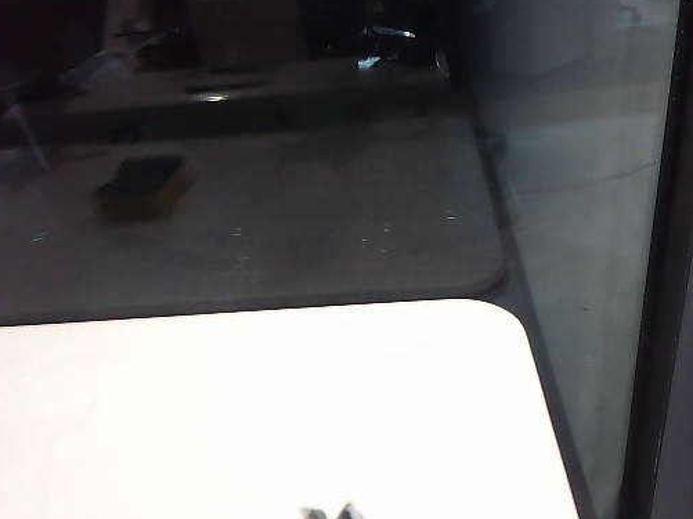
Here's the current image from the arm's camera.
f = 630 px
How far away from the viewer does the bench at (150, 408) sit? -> 40.8 centimetres
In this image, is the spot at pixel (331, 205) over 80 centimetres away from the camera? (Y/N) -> N
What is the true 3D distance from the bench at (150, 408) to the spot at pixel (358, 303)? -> 17.1 centimetres
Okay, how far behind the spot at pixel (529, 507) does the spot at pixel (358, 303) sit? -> 19.6 centimetres
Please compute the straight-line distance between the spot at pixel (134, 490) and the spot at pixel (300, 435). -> 9.2 centimetres
